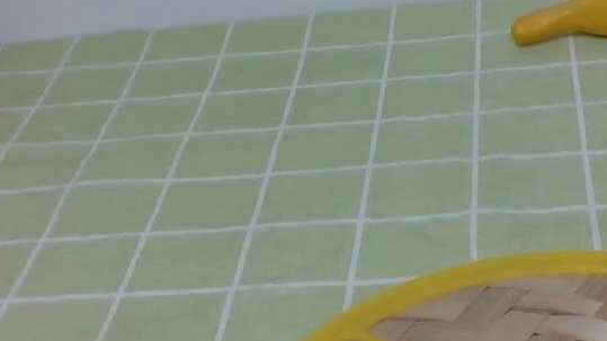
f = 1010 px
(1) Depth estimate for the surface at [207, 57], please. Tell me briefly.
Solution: From the viewpoint of this photo, the surface at [207, 57] is 57 centimetres away.
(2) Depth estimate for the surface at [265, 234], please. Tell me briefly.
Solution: From the viewpoint of this photo, the surface at [265, 234] is 42 centimetres away.
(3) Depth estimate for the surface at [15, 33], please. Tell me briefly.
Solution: From the viewpoint of this photo, the surface at [15, 33] is 63 centimetres away.
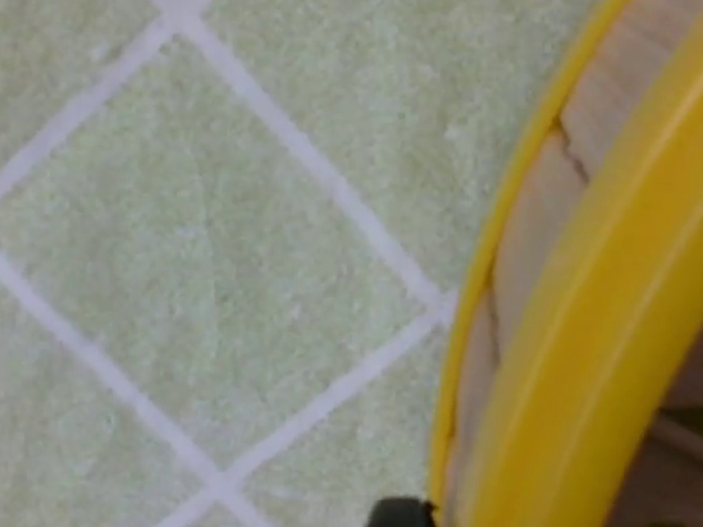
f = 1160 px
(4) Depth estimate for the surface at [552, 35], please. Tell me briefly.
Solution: From the viewpoint of this photo, the surface at [552, 35] is 14 centimetres away.
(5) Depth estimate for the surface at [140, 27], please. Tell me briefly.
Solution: From the viewpoint of this photo, the surface at [140, 27] is 14 centimetres away.
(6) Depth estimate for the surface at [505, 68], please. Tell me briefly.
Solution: From the viewpoint of this photo, the surface at [505, 68] is 14 centimetres away.
